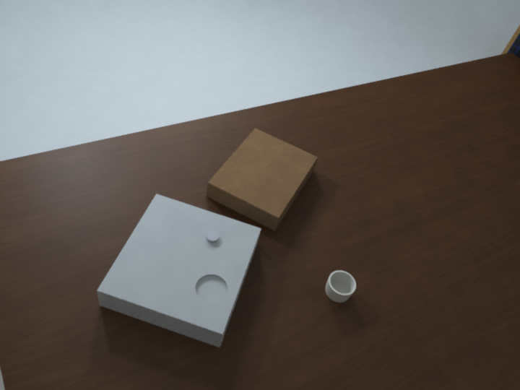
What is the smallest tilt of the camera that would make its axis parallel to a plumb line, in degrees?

roughly 42°

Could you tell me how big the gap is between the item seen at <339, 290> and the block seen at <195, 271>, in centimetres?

roughly 13.4 centimetres

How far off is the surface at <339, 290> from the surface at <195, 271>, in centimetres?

roughly 25.2 centimetres

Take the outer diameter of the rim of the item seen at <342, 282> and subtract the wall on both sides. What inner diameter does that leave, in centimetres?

roughly 4.2 centimetres

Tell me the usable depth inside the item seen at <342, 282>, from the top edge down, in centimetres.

roughly 2.4 centimetres

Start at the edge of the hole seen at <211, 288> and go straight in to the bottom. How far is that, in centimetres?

roughly 0.5 centimetres

